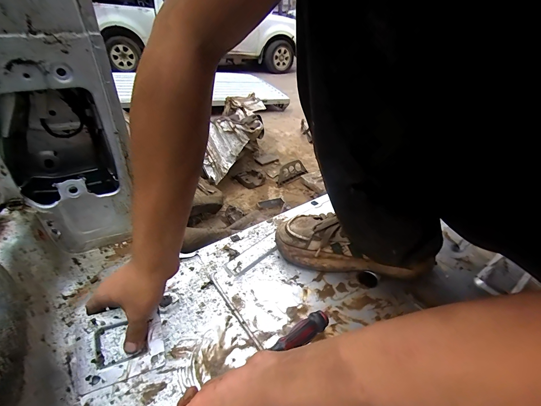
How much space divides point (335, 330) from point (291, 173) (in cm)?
180.3

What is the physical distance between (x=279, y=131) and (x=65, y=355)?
2697 millimetres

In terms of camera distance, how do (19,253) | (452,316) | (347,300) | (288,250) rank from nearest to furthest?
(452,316)
(19,253)
(347,300)
(288,250)

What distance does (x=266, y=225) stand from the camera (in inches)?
22.08

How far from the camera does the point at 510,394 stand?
153 millimetres

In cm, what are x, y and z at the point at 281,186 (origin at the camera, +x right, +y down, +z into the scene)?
(8.2, -13.1, 205.0)

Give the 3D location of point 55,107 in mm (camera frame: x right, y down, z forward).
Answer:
(-333, -148, 410)

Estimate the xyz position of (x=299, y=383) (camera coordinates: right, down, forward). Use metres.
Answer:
(0.022, 0.135, 0.199)

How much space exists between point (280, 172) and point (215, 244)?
66.20 inches

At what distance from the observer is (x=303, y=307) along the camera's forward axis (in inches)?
16.06

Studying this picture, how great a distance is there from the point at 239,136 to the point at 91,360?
6.286ft

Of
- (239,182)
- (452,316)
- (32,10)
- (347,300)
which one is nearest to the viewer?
(452,316)

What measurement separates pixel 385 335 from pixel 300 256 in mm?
253

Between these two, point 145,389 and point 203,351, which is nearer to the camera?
point 145,389

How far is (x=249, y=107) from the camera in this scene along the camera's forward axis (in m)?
2.72

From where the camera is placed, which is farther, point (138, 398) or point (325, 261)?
point (325, 261)

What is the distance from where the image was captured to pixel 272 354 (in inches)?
9.50

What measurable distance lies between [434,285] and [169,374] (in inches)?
16.62

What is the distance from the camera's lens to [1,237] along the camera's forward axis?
32.0 centimetres

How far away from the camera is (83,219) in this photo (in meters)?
0.45

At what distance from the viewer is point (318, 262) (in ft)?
1.50

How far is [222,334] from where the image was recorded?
14.53 inches

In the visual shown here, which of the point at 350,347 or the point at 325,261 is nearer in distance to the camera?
the point at 350,347
